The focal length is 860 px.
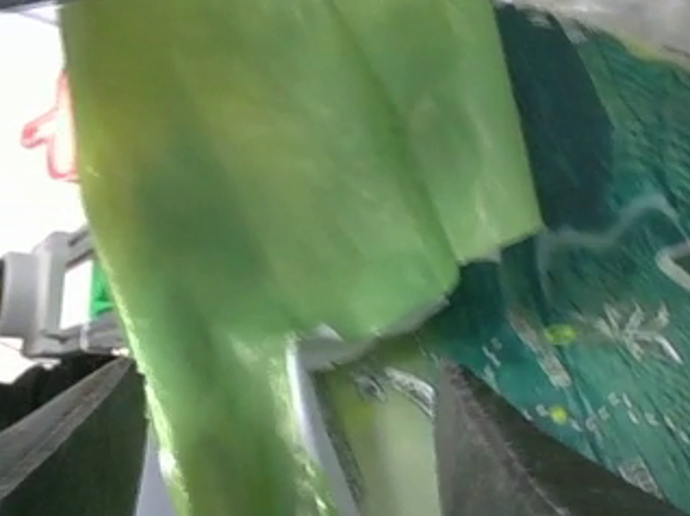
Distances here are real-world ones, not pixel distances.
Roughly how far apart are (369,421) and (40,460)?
0.259 ft

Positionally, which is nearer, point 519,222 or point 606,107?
point 519,222

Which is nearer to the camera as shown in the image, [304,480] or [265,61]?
[304,480]

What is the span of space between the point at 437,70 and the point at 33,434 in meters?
0.12

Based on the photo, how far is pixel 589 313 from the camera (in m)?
0.17

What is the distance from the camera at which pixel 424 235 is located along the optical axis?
6.96 inches

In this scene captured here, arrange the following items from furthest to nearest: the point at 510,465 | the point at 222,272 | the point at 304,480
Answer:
the point at 222,272 > the point at 304,480 > the point at 510,465

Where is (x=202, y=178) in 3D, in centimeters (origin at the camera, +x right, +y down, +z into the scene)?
(-3.2, -1.8, 18.9)

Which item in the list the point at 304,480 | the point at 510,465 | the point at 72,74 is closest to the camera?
the point at 510,465

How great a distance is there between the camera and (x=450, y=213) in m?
0.18

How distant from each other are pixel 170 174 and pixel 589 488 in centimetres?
12.7

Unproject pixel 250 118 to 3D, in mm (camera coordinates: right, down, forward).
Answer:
(-22, -32, 198)

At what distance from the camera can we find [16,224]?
139.0 centimetres

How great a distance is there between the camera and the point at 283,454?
0.15 m

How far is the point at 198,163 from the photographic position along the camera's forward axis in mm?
191

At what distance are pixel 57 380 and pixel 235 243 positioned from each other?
3.673ft

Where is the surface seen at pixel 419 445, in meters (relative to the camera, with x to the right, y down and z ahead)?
(0.014, 0.035, 0.160)

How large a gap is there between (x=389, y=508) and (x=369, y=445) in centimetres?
1.3

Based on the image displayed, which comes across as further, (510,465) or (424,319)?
(424,319)

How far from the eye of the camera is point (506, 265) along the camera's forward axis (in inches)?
7.29

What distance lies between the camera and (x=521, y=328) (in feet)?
0.57

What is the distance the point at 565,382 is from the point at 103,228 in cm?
9.8

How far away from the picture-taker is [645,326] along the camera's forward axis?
167mm
